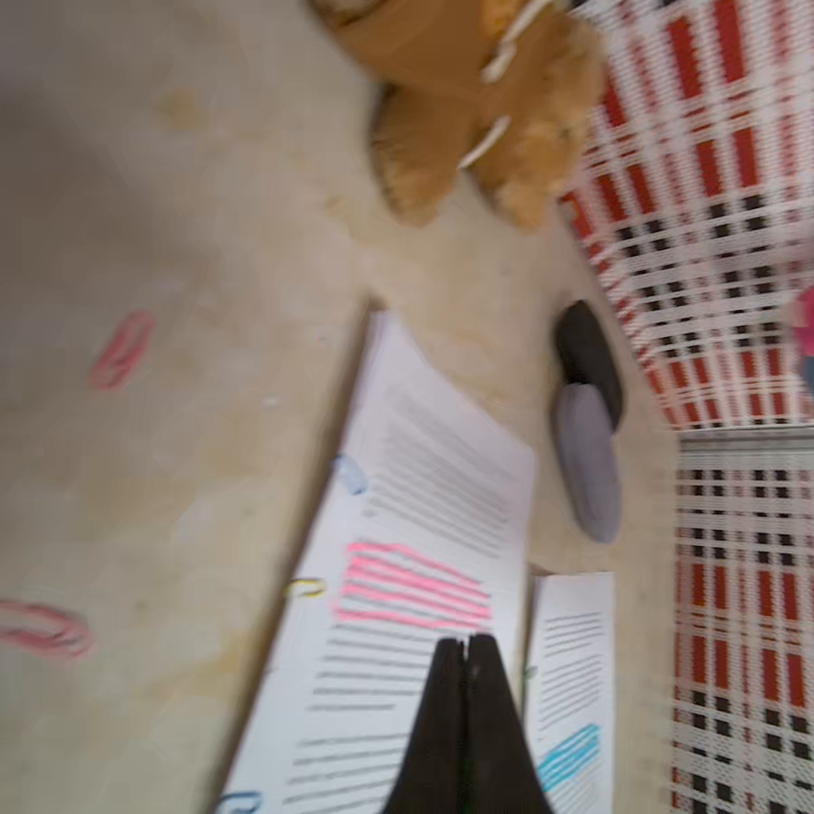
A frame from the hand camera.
**For the yellow clip located at 306,586, what's the left/right correction for the gripper? (Unit: millimeters) No need to be exact.**
Around 71 mm to the left.

**Can you confirm the blue clip located at 351,473 lies to the right of the end effector? Return a boolean.**
False

**Approach-axis distance from fingertips to the yellow clip located at 306,586, please. (Unit: millimeters) No need to be exact.**
Approx. 87 mm.

**How far to go forward till I'm level with the blue clip located at 351,473? (Unit: millimeters) No need to be exact.**
The blue clip located at 351,473: 130 mm.

